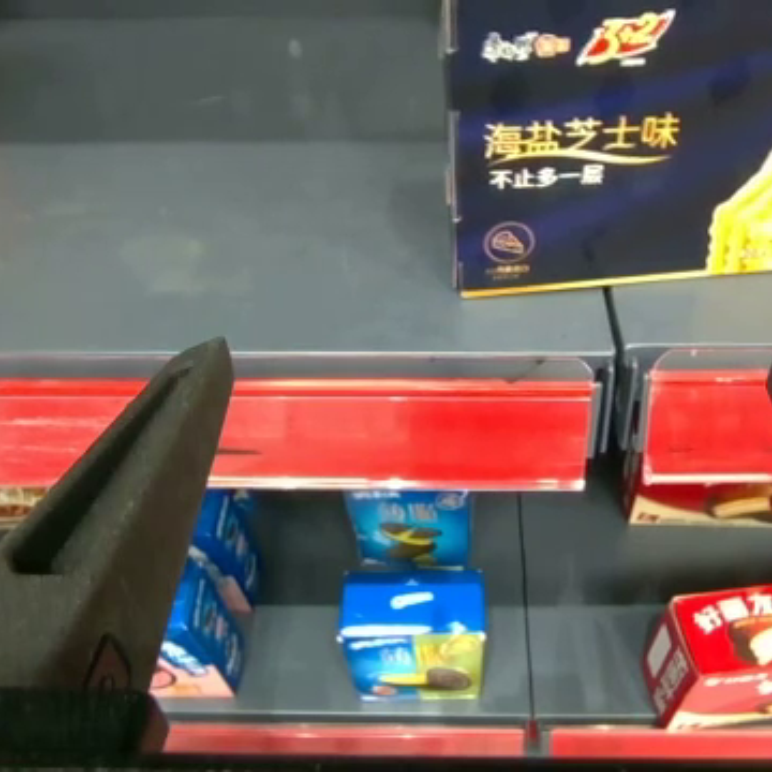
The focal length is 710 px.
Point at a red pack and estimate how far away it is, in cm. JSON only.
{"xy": [755, 652], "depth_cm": 46.2}
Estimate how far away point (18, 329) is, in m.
0.249
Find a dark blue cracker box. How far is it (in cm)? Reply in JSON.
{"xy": [412, 614], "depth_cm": 46.2}
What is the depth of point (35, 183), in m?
0.309
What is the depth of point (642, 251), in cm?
24.7
